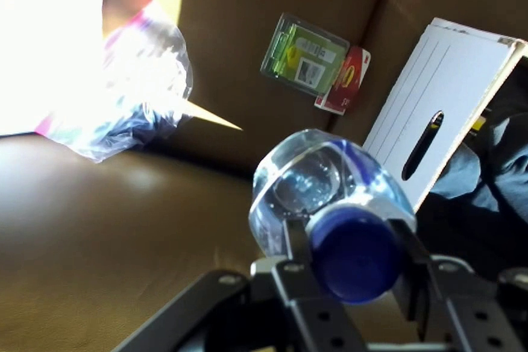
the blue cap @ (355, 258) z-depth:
150 millimeters
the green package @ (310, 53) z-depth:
712 millimeters
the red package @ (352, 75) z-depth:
747 millimeters
